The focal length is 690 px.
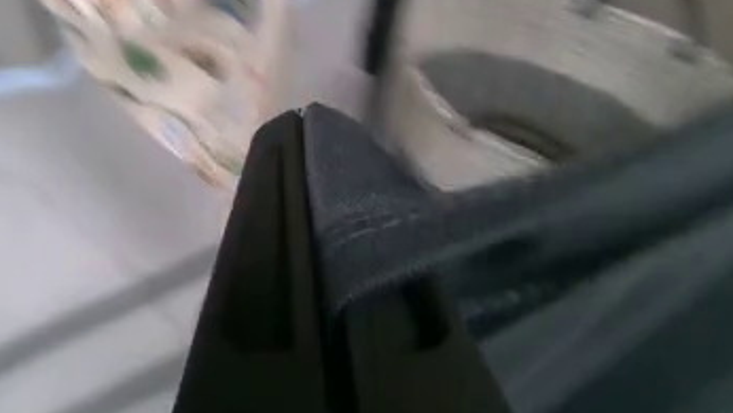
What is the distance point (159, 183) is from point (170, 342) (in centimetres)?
30.6

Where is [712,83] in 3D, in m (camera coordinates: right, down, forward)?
(0.414, -0.153, 0.907)

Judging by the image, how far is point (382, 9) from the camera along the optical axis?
29.68 inches

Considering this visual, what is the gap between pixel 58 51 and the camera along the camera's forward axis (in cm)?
128.7

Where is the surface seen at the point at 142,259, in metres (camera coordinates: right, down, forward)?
(-0.381, 0.091, 1.141)

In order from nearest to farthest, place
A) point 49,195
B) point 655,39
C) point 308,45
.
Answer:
point 655,39
point 49,195
point 308,45

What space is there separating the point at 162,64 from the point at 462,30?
1.996 ft

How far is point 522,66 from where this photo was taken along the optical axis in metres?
1.079

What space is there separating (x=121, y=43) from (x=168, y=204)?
2.283 feet

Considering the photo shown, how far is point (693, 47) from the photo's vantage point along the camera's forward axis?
2.973 ft

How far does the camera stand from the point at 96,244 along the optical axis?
114.2 cm

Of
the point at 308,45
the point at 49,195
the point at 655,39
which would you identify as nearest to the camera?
the point at 655,39

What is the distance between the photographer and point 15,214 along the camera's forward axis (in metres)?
1.148

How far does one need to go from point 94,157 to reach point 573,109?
32.64 inches

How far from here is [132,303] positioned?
3.588ft

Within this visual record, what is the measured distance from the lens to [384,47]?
803 millimetres

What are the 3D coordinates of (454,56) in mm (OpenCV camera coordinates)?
(131, -234, 1087)

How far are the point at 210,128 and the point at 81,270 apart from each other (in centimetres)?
66.8

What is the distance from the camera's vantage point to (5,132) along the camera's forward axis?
1234 mm

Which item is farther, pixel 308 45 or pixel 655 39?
pixel 308 45

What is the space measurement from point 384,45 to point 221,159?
0.974 ft
